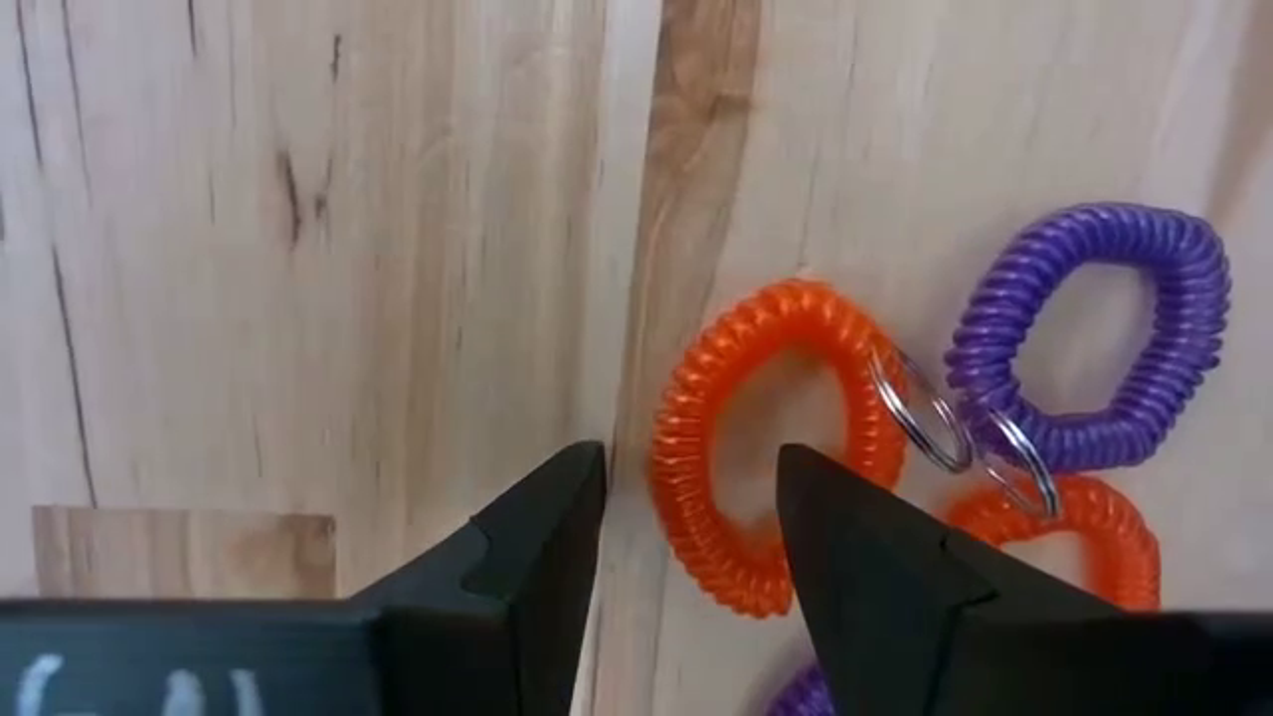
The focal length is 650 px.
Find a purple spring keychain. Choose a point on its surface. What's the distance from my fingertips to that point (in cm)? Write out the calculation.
Where the fingertips would meet: at (701, 477), depth ≈ 11.0 cm
Purple spring keychain: at (1142, 237), depth ≈ 10.5 cm
Forward = object depth - fingertip depth = 10.5 - 11.0 = -0.5 cm
Right of the fingertips ≈ 7.2 cm
Down from the fingertips ≈ -4.0 cm
Straight-line distance = sqrt(forward^2 + right^2 + down^2) = sqrt((-0.5)^2 + 7.2^2 + (-4.0)^2) = 8.3 cm
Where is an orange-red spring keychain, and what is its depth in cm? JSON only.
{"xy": [798, 317], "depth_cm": 10.1}
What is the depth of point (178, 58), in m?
0.088
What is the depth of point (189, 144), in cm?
9.1
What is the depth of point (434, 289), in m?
0.101
